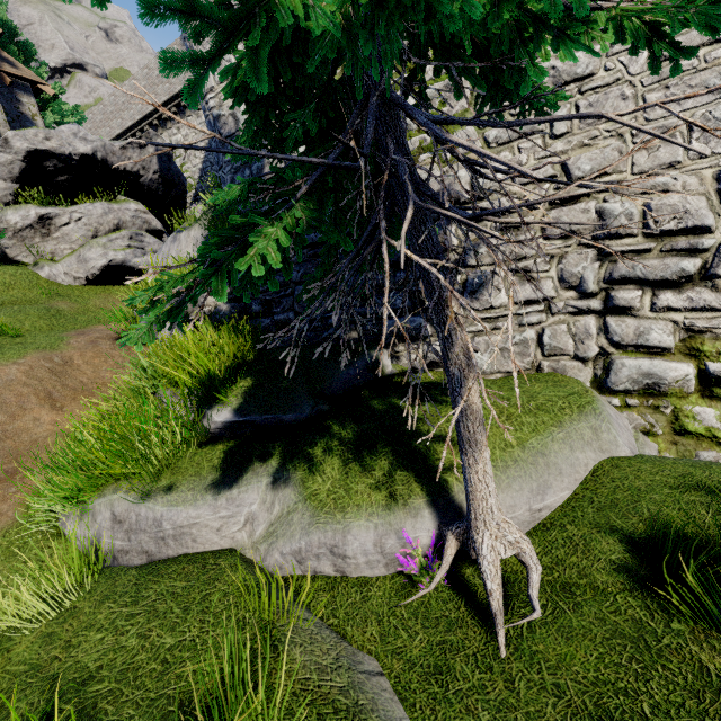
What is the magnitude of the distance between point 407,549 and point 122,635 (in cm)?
244

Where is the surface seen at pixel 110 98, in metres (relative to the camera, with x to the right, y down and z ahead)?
(-17.69, -18.57, 25.56)

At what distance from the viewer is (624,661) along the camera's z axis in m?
2.34

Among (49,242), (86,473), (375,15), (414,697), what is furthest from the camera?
(49,242)

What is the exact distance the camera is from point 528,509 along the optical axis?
11.7 feet

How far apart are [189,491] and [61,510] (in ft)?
5.89

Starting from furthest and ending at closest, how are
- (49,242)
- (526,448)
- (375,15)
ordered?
(49,242)
(526,448)
(375,15)

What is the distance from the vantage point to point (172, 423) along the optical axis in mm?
4430

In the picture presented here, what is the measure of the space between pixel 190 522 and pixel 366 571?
1.97 meters

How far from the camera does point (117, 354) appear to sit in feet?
26.4

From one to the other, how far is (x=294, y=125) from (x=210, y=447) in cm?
368

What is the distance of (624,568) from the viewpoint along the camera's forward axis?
2.87 m

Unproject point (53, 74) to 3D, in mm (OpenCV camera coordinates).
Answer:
(-57587, -53572, 67625)

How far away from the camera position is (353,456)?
409cm

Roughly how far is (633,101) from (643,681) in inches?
236

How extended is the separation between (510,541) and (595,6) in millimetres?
3519

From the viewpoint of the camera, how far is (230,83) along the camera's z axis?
3.10 metres

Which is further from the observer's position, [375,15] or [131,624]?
[131,624]

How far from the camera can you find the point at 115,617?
10.0 feet

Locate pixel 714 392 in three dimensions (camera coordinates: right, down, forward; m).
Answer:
(4.23, 0.38, 4.30)

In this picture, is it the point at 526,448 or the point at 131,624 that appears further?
the point at 526,448

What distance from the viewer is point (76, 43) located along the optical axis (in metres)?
69.8

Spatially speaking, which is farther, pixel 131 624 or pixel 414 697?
pixel 131 624
